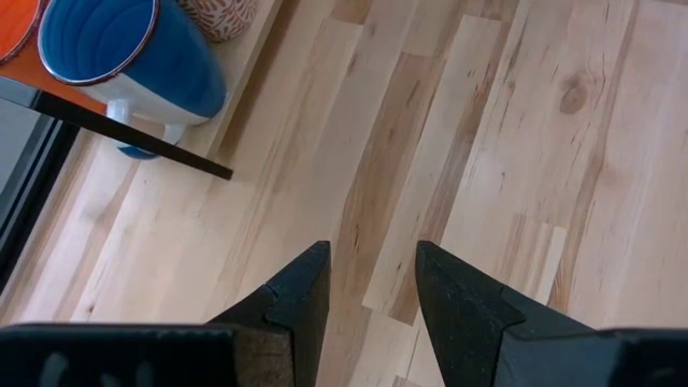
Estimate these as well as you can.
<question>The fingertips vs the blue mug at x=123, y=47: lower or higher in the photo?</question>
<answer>In the photo, the fingertips appear lower than the blue mug at x=123, y=47.</answer>
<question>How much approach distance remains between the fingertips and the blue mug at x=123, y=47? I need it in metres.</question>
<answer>Approx. 0.174 metres.</answer>
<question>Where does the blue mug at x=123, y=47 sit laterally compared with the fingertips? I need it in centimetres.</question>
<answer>Roughly 17.3 centimetres left.</answer>
